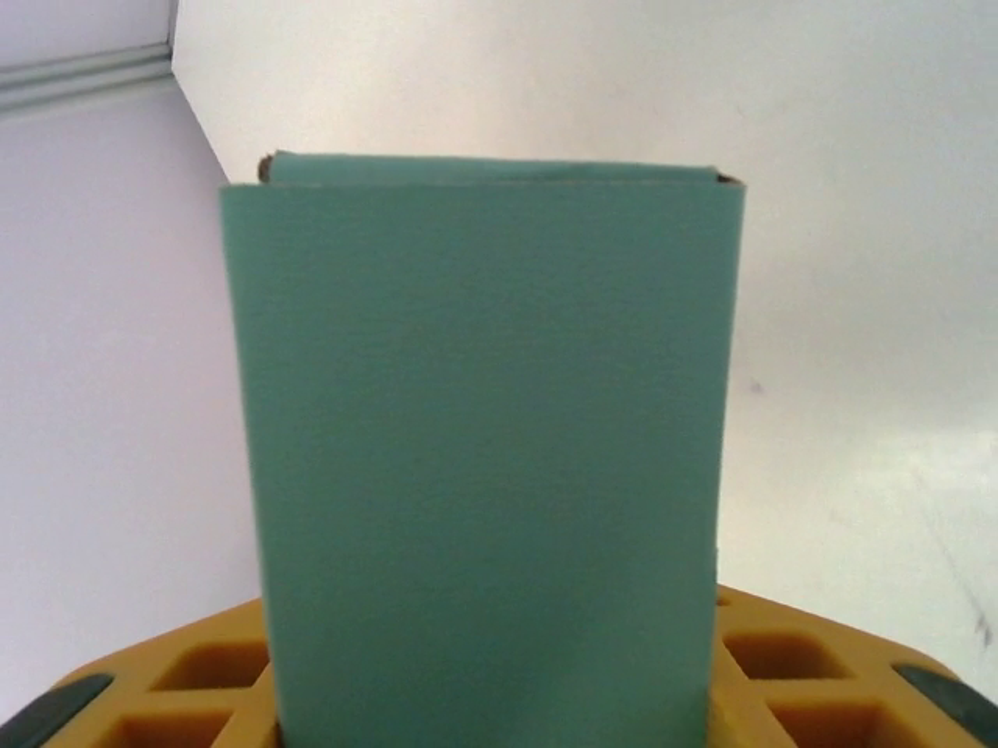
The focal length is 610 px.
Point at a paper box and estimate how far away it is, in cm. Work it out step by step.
Position in the image: (484, 437)
Edges: (248, 449), (721, 462)
Span in the image = √((721 − 248)² + (462 − 449)²) = 473 px
Physical span ≈ 4.5 cm
Distance = focal length × physical span ÷ span in the image = 610 × 4.5 ÷ 473 = 5.8 cm
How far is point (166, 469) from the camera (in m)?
0.644
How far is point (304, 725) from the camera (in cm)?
5.8
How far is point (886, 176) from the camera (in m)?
0.183
